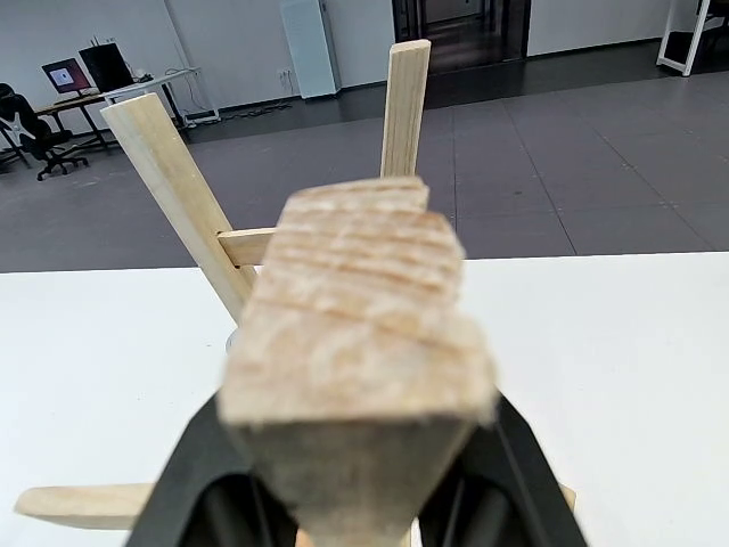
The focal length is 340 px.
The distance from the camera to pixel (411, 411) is 0.049 metres.
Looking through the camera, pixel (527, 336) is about 0.279 metres away.
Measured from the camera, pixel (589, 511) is 0.187 metres away.
